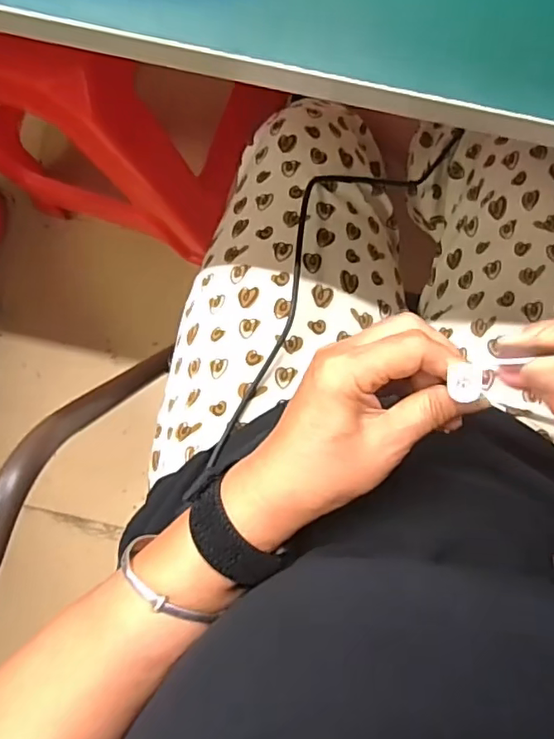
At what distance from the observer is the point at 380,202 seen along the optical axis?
0.531 m

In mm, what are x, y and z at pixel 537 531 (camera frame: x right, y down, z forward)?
(151, 92, 300)

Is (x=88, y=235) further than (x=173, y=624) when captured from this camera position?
Yes

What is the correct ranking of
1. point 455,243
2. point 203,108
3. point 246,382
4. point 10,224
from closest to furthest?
point 246,382 < point 455,243 < point 203,108 < point 10,224

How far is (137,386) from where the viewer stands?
0.544m

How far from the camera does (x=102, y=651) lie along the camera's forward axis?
0.286 meters

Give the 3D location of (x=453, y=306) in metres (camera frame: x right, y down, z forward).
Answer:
(0.162, -0.056, 0.477)

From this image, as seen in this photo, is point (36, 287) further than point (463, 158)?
Yes

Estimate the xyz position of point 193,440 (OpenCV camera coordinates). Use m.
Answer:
(-0.058, 0.055, 0.460)

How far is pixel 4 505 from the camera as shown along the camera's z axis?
0.403 m

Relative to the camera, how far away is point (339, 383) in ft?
0.855

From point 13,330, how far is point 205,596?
0.895 meters

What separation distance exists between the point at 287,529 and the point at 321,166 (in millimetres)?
342

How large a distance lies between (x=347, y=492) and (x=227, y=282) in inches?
10.06

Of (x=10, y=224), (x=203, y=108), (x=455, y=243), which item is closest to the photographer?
(x=455, y=243)

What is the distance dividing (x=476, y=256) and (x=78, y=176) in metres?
0.846

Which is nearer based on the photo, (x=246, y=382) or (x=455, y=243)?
(x=246, y=382)

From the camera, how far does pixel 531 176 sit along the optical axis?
46.1 centimetres

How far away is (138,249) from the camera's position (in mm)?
1011

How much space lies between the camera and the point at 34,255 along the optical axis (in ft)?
3.432

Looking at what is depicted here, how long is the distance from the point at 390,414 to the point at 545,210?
0.973ft

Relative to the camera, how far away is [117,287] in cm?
103.1

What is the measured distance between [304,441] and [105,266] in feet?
2.771
